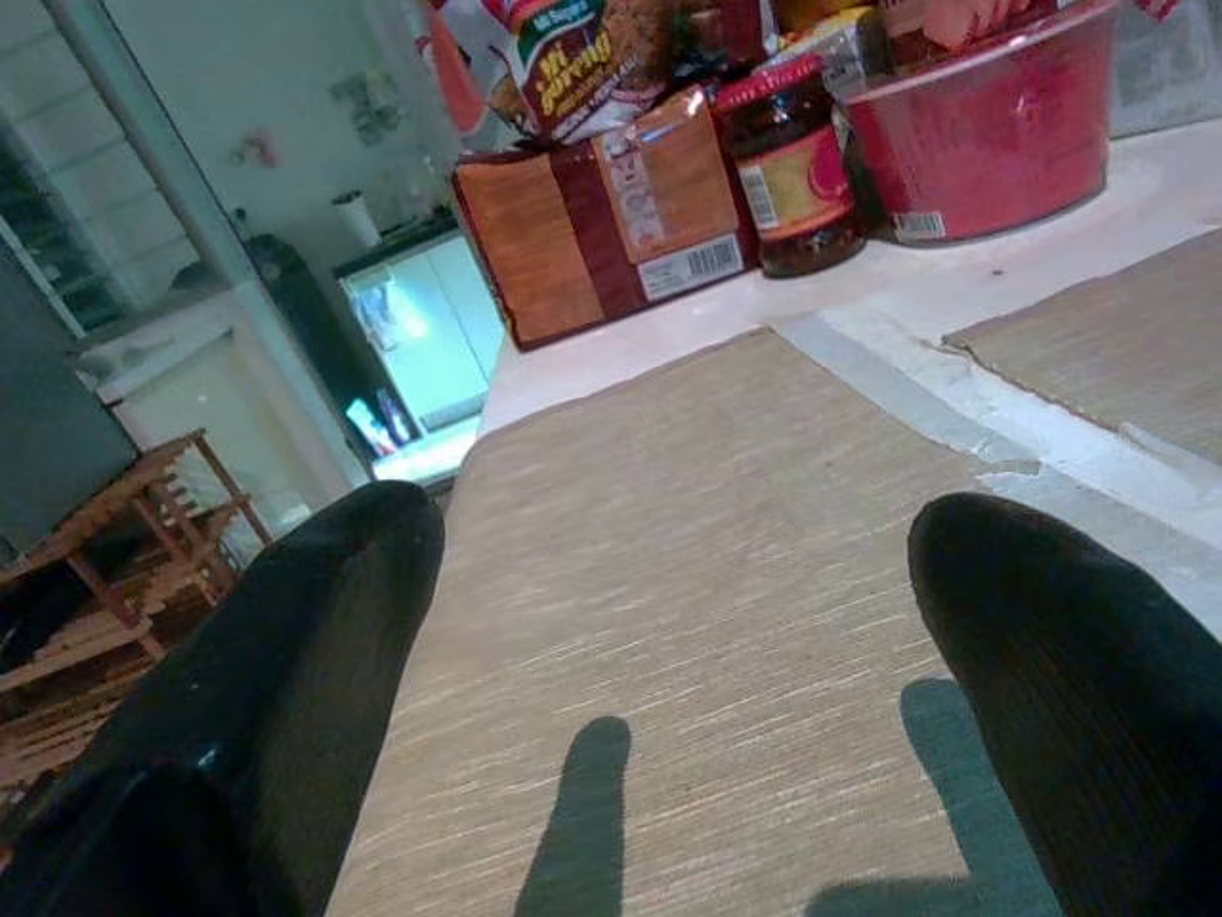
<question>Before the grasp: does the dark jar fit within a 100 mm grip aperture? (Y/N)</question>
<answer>Y</answer>
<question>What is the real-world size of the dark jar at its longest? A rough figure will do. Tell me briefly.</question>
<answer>close to 110 mm</answer>
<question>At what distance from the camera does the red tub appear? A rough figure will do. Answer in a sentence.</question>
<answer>The depth is 355 mm.</answer>
